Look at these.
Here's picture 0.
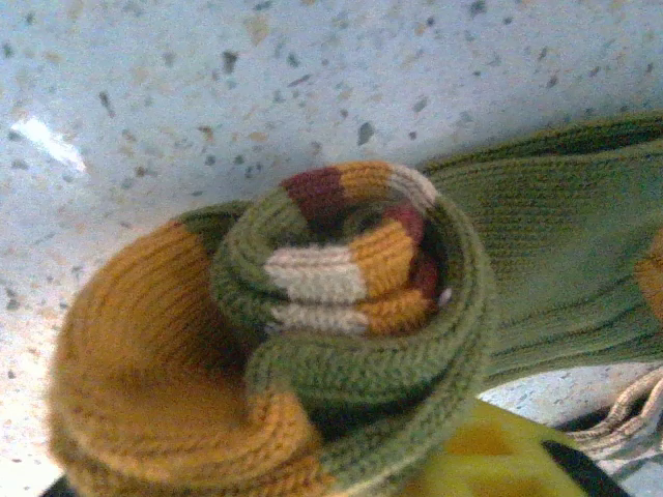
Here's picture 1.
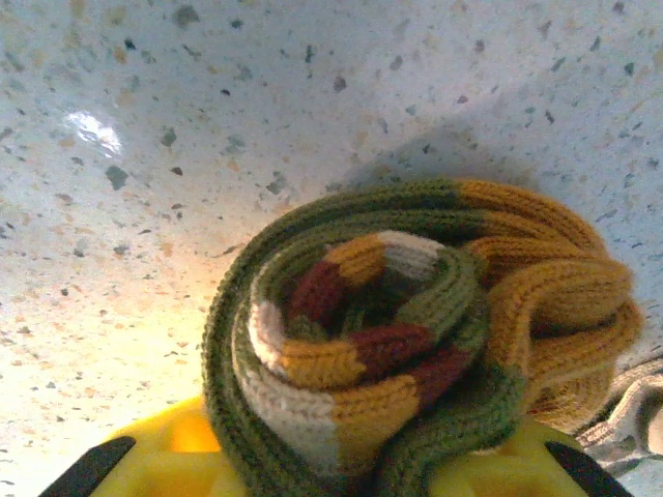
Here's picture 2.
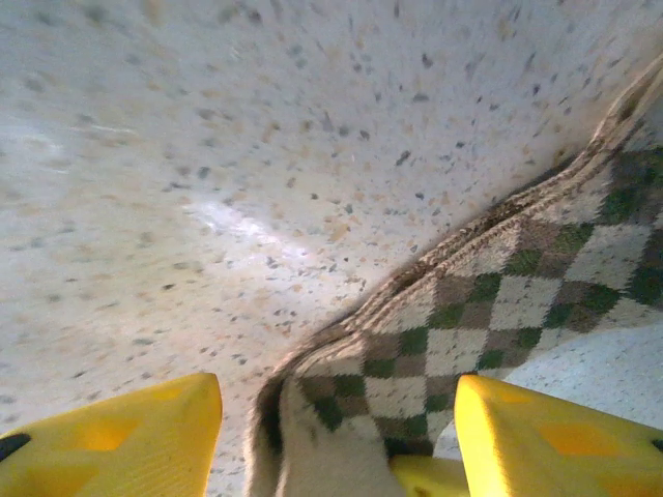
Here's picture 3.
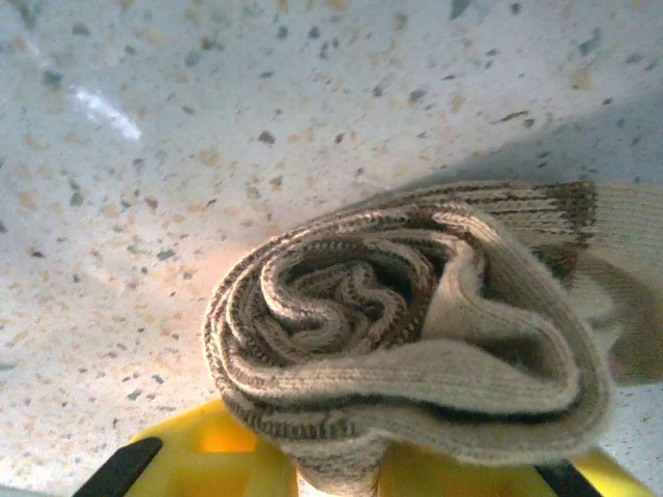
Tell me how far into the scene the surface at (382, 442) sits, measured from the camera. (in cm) ~6.2 centimetres
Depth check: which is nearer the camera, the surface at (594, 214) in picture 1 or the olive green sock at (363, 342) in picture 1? The olive green sock at (363, 342) in picture 1
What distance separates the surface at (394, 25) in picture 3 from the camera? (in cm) ~6.7 centimetres
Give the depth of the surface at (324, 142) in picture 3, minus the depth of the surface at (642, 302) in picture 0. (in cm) -3.4 centimetres
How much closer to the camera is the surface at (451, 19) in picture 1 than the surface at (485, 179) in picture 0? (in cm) 2.3 centimetres
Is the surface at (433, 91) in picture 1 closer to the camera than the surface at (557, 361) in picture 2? Yes
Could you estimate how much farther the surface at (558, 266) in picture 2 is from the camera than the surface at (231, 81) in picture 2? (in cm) ~5.2 centimetres
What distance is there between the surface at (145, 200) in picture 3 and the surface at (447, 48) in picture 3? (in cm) ~6.3 centimetres
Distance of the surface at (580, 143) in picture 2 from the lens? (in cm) ~11.0 centimetres
